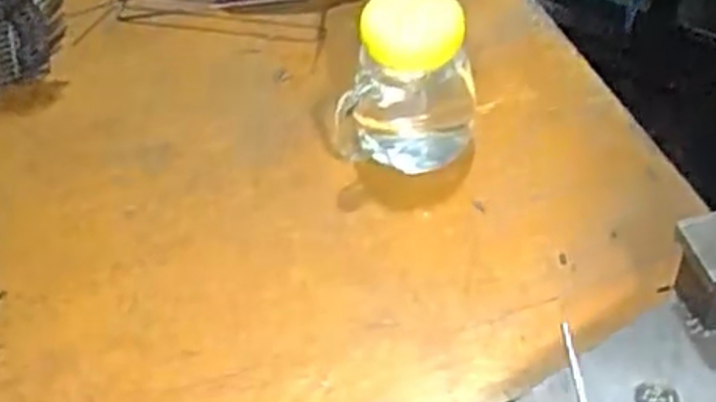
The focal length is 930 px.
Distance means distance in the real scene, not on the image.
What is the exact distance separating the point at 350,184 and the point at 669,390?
262mm

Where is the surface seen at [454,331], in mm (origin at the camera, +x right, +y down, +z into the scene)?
(58, 78, 556)

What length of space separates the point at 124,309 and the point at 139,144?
14.6cm

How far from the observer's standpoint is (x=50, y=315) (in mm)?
596

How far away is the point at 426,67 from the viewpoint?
0.57 meters

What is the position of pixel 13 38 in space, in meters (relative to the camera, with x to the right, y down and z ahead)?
(-0.267, -0.126, 0.722)

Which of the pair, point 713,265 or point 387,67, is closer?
point 713,265

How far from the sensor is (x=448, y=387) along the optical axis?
0.54 metres

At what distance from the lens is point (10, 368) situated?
22.25 inches

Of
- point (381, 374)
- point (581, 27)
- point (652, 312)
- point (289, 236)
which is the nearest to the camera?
point (652, 312)

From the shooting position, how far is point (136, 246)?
0.63m

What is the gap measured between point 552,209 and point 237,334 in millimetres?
221

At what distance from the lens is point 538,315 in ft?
1.83

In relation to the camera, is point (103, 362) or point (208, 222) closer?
point (103, 362)

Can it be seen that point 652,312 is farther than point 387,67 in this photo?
No

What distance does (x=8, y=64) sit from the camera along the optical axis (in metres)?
0.73

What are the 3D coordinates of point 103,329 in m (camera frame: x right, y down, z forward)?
(-0.158, 0.080, 0.580)

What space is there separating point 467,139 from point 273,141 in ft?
0.46

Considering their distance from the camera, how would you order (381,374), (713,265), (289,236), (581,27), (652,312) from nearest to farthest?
(713,265) < (652,312) < (381,374) < (289,236) < (581,27)

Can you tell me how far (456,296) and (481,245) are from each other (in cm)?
4.2

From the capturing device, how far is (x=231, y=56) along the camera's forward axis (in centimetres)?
74.6

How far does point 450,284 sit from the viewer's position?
57.5 centimetres

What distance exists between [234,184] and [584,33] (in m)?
0.77
